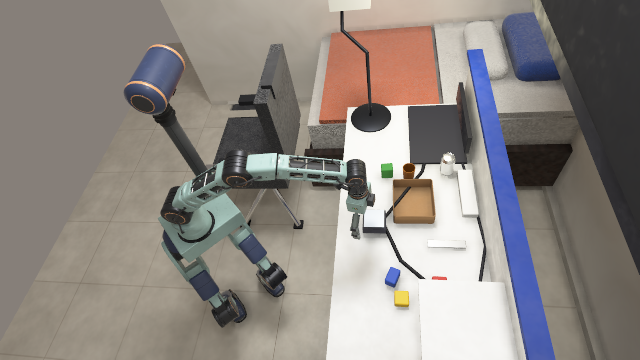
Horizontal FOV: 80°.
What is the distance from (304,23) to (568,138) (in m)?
1.755

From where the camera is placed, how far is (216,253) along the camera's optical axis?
8.048 ft

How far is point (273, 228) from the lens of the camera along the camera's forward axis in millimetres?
2501

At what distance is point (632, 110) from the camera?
2.022 ft

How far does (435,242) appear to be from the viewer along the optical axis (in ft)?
4.772

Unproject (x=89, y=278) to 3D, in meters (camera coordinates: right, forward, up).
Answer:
(-1.489, 2.483, -0.636)

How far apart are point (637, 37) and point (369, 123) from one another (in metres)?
1.289

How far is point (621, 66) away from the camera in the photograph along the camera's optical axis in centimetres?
64.5

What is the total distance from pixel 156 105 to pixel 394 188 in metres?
0.989

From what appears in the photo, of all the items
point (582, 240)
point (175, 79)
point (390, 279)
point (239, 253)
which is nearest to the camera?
point (175, 79)

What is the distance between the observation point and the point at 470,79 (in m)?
1.680

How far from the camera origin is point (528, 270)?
105.3 cm

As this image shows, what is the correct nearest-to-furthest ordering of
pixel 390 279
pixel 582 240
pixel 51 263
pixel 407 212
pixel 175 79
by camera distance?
pixel 175 79
pixel 390 279
pixel 407 212
pixel 582 240
pixel 51 263

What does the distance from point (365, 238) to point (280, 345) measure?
0.933 meters

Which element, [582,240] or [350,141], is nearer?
[350,141]

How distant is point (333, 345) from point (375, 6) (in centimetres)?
206.0

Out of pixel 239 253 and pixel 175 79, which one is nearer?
pixel 175 79

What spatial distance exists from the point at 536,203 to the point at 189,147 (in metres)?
2.037

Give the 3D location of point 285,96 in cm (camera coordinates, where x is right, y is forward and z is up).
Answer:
(-17.2, 192.1, 41.7)

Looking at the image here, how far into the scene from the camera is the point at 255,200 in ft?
8.151

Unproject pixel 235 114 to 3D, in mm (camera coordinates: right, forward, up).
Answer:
(-707, 3217, 548)

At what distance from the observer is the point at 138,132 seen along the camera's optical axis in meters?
3.265

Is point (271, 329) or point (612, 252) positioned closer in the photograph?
point (612, 252)
